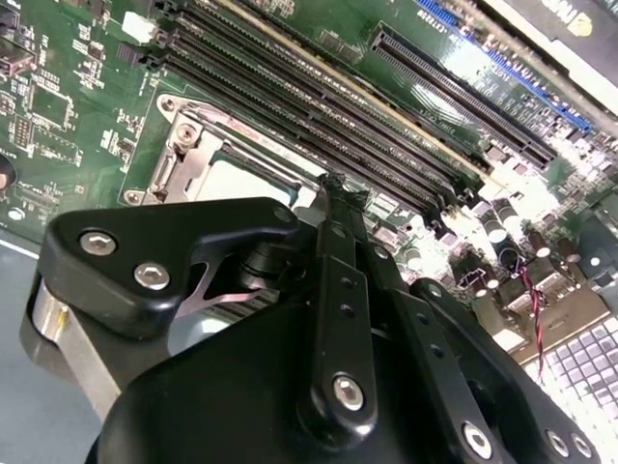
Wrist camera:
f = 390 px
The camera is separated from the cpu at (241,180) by 0.172 metres.
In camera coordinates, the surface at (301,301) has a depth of 0.090 metres.
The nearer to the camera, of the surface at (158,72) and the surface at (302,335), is the surface at (302,335).
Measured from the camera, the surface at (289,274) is 0.111 metres away.
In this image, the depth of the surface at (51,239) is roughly 0.069 metres.
